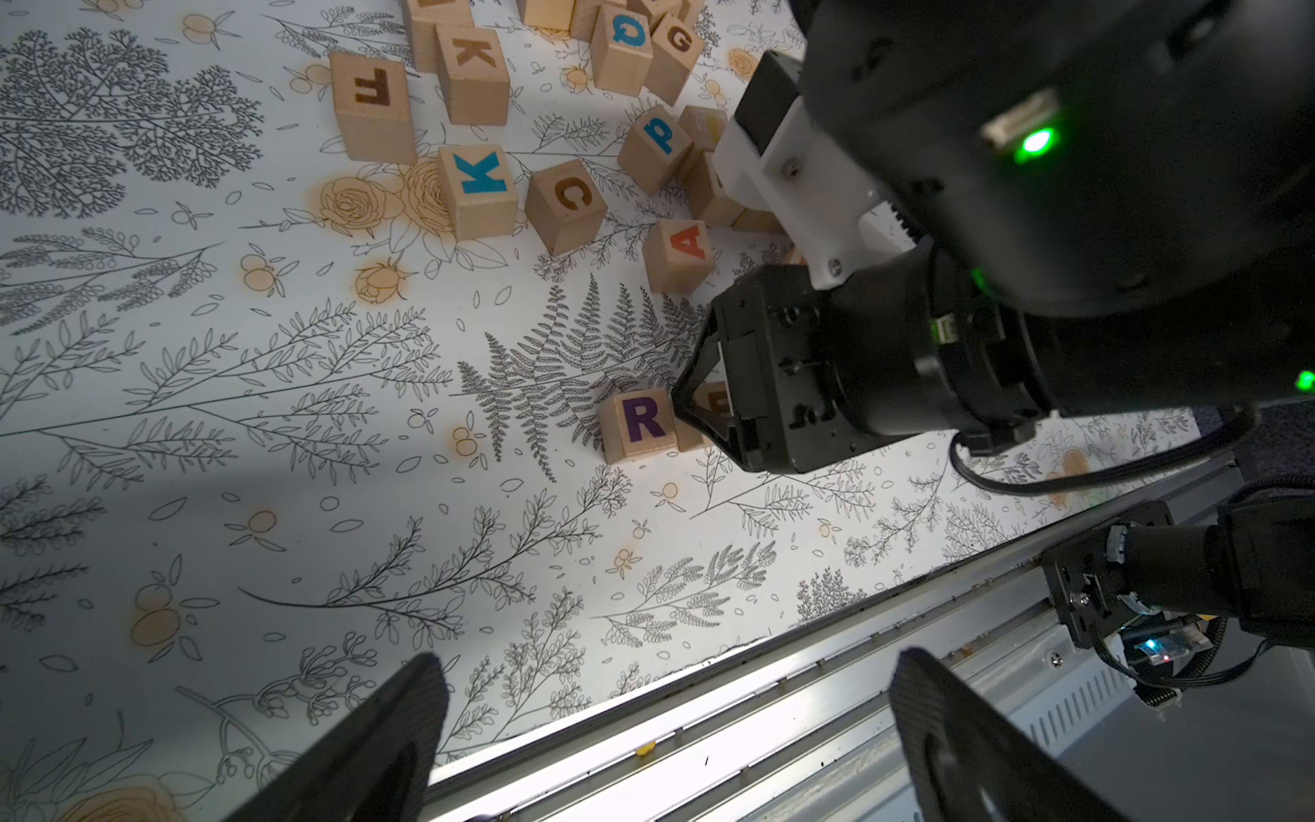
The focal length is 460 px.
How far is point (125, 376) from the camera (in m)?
0.178
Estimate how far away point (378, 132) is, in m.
0.215
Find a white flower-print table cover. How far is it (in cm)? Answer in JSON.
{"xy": [308, 486], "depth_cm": 19.2}
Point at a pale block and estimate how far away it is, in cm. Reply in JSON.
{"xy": [477, 181], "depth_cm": 21.9}
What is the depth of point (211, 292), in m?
0.194
